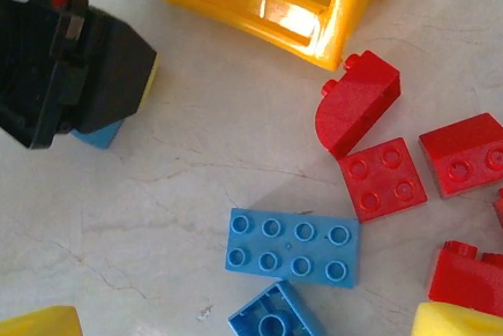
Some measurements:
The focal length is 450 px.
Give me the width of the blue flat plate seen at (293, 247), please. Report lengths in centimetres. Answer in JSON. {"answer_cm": 3.2}
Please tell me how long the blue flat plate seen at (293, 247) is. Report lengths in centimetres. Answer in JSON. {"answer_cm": 6.4}
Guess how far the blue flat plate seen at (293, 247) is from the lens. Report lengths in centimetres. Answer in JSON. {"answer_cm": 21.6}
